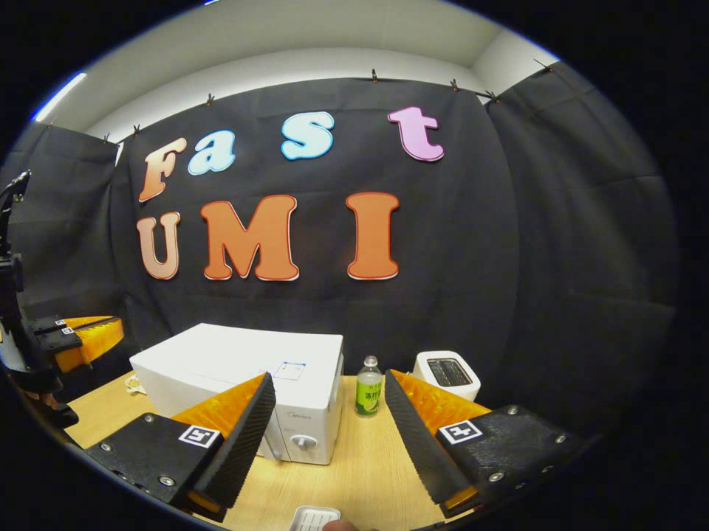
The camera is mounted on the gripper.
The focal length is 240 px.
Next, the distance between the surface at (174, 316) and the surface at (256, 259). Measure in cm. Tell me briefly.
roughly 45.1 cm

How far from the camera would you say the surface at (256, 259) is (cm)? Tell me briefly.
Around 70.3 cm.

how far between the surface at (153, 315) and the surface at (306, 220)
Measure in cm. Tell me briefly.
Somewhere around 76.9 cm.

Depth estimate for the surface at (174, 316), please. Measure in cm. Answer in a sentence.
The depth is 69.4 cm.

